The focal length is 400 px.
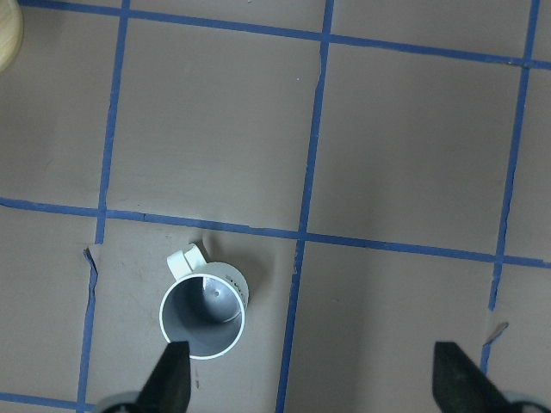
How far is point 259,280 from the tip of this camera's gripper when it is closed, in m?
0.326

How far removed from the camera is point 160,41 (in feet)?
1.551

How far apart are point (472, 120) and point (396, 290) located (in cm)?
22.4

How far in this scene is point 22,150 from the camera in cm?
47.5

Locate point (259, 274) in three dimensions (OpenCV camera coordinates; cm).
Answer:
(-2.4, 8.4, 48.3)

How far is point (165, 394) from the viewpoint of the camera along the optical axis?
11.5 cm

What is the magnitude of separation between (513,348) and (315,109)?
379mm

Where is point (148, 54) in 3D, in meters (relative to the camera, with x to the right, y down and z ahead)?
(-0.155, -0.180, 0.473)

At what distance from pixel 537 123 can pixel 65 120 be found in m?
0.567

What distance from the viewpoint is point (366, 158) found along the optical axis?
0.479 metres

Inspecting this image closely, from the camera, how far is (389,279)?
483 mm

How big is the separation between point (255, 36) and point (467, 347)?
456mm

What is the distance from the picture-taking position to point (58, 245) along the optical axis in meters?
0.479

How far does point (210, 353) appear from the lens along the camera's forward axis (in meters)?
0.394

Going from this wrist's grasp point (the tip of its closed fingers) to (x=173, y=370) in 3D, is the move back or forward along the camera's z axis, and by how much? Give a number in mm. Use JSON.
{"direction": "back", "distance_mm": 35}

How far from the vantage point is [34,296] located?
480 millimetres

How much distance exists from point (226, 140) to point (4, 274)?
0.313m

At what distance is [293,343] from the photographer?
1.593ft

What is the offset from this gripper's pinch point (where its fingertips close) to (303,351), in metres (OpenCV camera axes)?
(0.018, 0.119, 0.325)

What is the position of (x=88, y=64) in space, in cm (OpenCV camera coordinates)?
(-22.7, -16.9, 47.3)

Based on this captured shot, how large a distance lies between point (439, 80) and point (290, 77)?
179 mm

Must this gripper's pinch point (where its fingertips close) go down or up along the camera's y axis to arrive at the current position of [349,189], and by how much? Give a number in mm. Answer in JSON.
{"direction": "up", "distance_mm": 78}
